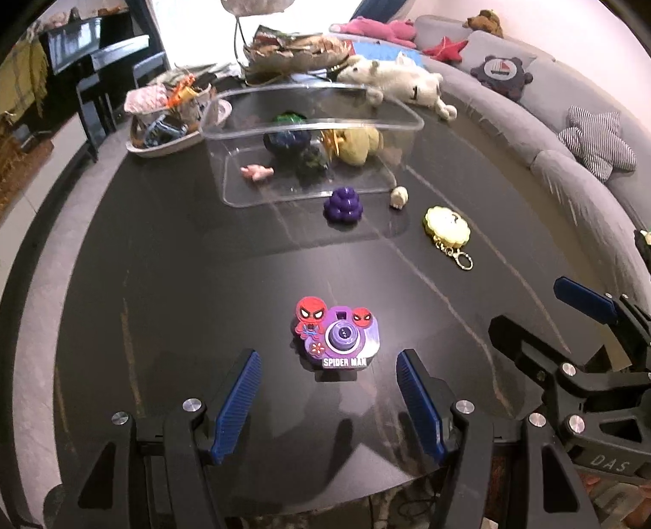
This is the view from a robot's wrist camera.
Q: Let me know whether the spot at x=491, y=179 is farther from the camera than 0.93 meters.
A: No
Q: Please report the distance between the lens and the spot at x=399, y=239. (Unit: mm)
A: 276 millimeters
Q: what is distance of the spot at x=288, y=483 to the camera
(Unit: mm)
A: 138 millimeters
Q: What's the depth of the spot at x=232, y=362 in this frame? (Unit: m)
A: 0.188 meters
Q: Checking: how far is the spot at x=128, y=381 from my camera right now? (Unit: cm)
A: 16.5 centimeters
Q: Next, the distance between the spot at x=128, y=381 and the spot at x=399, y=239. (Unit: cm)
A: 30.2 centimeters
